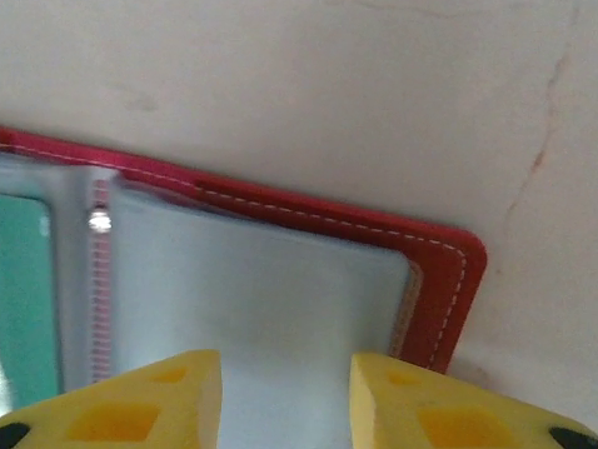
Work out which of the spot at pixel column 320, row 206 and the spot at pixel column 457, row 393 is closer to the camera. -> The spot at pixel column 457, row 393
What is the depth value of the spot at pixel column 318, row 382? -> 4.4in
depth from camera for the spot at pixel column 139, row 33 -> 3.6in
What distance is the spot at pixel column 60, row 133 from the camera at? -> 4.0in
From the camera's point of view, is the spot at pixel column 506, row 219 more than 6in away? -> No
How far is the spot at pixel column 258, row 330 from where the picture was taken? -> 4.2in
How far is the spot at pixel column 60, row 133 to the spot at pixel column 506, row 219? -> 3.7in
